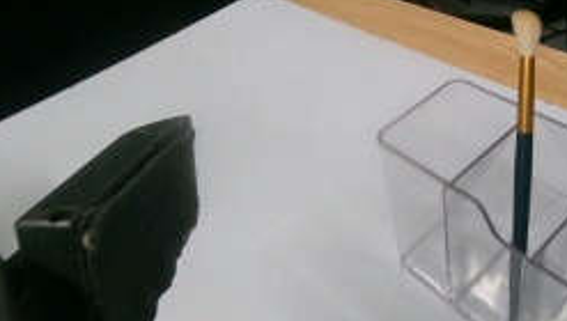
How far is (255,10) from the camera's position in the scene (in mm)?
585

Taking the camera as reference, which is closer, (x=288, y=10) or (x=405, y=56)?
(x=405, y=56)

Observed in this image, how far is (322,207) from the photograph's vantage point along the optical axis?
344 mm

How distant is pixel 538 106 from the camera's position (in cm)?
35.9

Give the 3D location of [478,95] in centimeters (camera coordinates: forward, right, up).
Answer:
(23.8, 9.8, 3.3)

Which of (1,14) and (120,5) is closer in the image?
(1,14)

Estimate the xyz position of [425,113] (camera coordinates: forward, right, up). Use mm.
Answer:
(241, 71, 23)

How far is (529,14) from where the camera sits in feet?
0.662

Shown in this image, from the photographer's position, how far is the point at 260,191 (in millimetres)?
370

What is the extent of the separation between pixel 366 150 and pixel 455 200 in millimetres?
173

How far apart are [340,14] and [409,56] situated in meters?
0.153

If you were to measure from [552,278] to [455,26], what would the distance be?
1.277 ft

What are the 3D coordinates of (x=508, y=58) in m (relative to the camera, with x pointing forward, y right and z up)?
(0.440, 0.211, 0.095)

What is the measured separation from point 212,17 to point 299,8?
107 millimetres

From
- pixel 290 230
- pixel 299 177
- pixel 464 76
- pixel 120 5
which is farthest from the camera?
pixel 120 5

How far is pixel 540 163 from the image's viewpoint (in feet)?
0.729

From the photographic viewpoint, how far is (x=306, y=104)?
0.432m

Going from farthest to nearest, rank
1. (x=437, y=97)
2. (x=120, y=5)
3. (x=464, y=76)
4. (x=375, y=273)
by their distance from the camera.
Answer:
(x=120, y=5)
(x=464, y=76)
(x=375, y=273)
(x=437, y=97)

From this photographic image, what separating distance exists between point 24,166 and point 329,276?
11.93 inches

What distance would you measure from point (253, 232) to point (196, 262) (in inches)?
1.59

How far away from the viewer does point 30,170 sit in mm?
457

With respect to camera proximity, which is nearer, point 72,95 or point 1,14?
point 72,95

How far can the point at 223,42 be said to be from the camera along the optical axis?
1.785 ft
